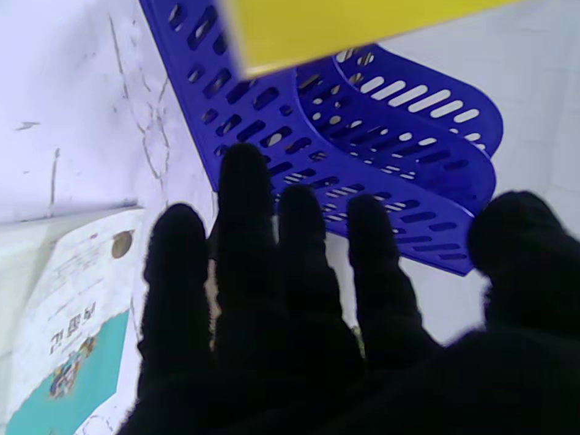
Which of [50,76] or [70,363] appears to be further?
[70,363]

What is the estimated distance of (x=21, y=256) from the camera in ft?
0.737

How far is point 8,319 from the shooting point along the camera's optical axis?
0.748 ft

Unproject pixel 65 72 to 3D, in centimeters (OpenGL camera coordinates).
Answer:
(-15.2, 9.8, -21.8)

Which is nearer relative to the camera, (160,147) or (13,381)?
(13,381)

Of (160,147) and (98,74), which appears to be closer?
(98,74)

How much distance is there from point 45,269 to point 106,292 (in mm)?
89

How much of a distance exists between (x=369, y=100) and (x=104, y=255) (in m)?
0.285

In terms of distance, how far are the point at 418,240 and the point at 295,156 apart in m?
0.130

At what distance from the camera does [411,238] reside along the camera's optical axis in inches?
11.84

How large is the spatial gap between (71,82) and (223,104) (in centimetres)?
11.1

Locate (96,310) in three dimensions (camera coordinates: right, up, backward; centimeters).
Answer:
(-19.0, -9.2, -32.1)

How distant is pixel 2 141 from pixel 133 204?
14.2 cm

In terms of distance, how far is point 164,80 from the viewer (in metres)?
0.320

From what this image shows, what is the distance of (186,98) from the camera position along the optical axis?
300 mm

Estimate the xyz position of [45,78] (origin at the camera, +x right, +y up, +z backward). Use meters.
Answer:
(-0.157, 0.089, -0.206)

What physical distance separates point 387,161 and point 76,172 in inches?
10.82

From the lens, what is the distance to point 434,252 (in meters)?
0.303

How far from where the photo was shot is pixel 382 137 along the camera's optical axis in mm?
322

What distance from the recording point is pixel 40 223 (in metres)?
0.233

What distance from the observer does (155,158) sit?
34.0 cm
